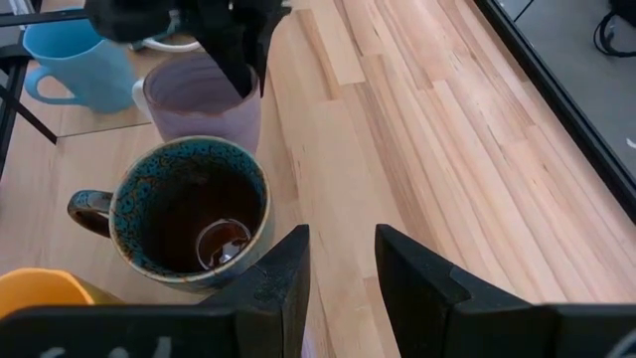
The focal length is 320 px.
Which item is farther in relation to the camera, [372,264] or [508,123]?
[508,123]

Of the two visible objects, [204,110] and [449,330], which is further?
[204,110]

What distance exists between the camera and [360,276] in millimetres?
337

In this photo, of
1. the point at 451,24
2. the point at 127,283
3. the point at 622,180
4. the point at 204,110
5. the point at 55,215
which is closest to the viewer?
the point at 204,110

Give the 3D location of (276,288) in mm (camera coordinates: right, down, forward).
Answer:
(-8, 21, 64)

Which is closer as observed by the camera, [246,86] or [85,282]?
[85,282]

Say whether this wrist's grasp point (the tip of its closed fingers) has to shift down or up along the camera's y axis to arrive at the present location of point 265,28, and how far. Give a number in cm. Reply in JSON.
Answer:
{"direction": "up", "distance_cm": 13.6}

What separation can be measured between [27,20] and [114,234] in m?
0.188

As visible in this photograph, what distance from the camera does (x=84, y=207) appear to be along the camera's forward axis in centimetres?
20.7

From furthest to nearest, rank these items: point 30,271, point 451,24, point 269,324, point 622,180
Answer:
1. point 451,24
2. point 622,180
3. point 30,271
4. point 269,324

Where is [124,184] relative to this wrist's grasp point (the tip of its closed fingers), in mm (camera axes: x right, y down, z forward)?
(-131, -17, 94)

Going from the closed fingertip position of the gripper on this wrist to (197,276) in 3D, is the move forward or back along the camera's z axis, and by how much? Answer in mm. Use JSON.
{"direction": "forward", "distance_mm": 67}

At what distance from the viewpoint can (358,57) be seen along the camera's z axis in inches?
19.53

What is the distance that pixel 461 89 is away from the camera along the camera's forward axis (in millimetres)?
473

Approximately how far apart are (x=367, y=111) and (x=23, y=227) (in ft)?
1.394

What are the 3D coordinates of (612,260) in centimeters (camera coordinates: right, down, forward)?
(33.4, 8.7, 35.9)

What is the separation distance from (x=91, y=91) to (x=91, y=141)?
0.061m

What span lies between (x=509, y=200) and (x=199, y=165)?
356 mm

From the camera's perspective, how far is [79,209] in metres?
0.208

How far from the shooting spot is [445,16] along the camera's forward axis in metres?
0.556

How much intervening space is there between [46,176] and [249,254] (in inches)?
13.32

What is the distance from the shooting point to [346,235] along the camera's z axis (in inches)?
14.10

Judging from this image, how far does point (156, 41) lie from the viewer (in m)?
0.482

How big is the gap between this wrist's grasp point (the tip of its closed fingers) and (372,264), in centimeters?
25.0

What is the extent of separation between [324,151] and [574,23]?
2.339 m

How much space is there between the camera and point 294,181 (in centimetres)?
38.7

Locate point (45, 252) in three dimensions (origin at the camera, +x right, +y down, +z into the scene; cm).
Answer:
(-28.2, 7.2, 33.3)
